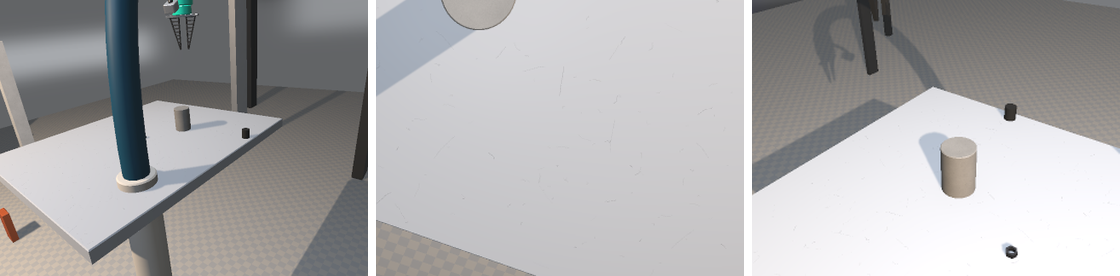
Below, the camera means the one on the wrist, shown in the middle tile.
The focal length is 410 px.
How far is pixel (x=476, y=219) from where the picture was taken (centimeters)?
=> ~38.8 cm.
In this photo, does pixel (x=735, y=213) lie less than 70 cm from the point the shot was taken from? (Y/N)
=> Y.
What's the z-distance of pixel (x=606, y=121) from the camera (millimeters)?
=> ~379 mm.
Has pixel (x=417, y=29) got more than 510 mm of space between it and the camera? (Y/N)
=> N.
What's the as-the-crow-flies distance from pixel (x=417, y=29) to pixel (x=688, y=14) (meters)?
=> ~0.223 m.
